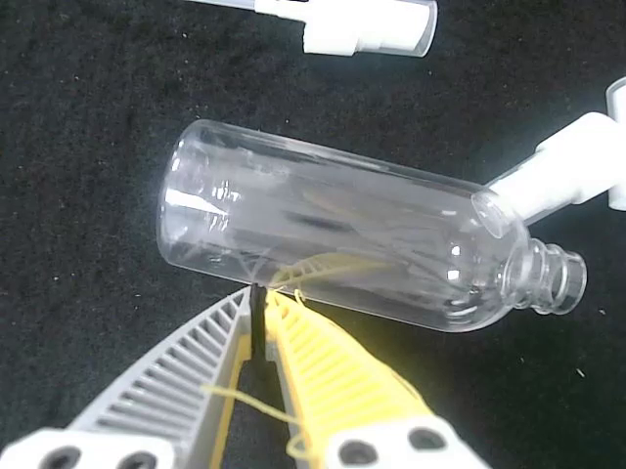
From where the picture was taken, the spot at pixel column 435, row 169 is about 16.0 centimeters away.
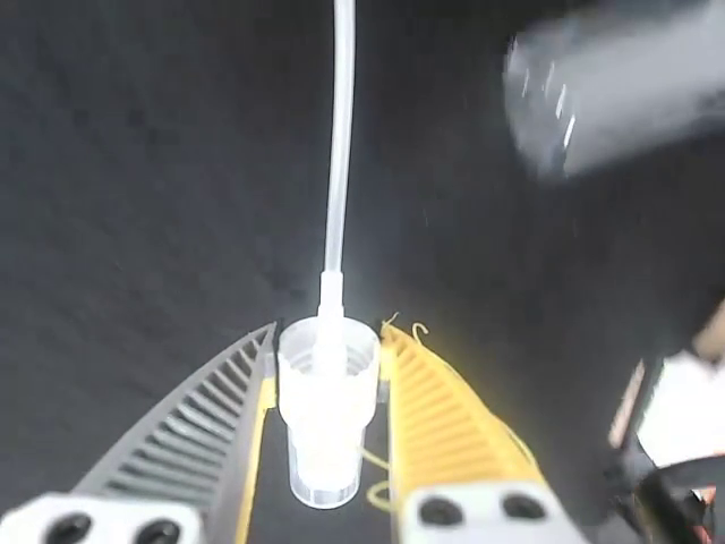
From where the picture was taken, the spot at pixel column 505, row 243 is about 20.1 centimeters away.
